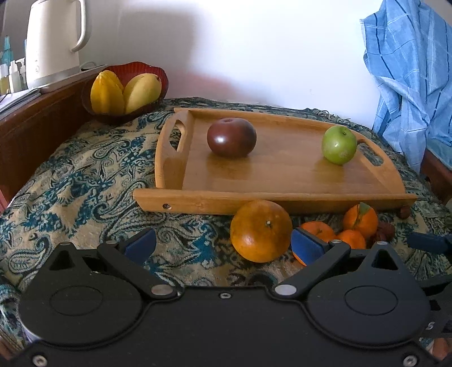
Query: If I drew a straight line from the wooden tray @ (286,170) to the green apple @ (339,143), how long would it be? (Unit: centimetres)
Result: ~9.4 centimetres
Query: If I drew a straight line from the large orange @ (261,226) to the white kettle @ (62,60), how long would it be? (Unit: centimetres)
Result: ~56.2 centimetres
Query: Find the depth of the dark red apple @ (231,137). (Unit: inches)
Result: ~10.2 inches
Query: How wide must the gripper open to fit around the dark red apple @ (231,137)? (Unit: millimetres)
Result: ~65 millimetres
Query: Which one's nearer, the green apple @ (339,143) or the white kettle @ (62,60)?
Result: the green apple
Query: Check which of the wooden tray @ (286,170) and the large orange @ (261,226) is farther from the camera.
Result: the wooden tray
